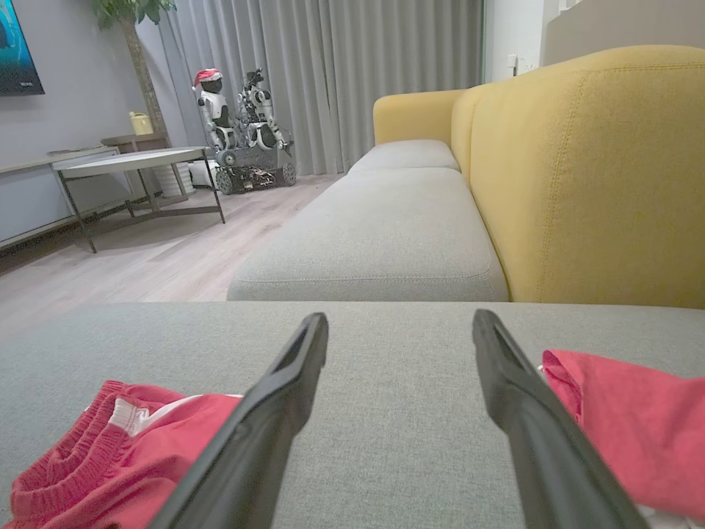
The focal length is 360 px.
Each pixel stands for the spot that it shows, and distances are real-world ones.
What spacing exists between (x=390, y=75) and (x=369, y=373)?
12.071 feet

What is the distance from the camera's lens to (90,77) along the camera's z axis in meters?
2.903

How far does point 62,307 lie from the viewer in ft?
5.133

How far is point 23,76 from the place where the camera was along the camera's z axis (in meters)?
2.407

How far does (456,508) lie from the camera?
220 millimetres

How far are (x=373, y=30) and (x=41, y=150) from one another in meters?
2.720

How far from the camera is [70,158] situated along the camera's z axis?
2473 millimetres

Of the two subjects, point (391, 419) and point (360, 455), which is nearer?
point (360, 455)

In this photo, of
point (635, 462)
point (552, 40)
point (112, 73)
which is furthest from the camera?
point (112, 73)

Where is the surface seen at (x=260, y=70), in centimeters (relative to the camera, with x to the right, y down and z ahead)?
(-80.7, -171.6, 345.4)

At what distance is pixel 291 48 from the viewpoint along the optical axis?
3589mm

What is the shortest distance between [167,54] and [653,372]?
447.5 cm

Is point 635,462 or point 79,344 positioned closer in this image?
point 635,462

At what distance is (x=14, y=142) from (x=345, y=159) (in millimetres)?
2491

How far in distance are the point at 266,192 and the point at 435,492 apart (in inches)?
131.24

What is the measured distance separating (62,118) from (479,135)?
2850mm

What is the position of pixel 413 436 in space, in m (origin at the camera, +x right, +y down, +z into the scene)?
(0.048, 0.137, 0.275)

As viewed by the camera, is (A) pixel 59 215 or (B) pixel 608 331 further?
(A) pixel 59 215

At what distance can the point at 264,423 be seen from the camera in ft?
0.235

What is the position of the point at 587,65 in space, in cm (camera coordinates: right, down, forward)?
(32.9, -28.2, 48.7)

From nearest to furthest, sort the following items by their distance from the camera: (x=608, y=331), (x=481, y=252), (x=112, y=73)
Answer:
(x=608, y=331) < (x=481, y=252) < (x=112, y=73)

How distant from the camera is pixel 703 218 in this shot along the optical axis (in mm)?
460

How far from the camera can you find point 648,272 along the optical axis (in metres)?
0.507
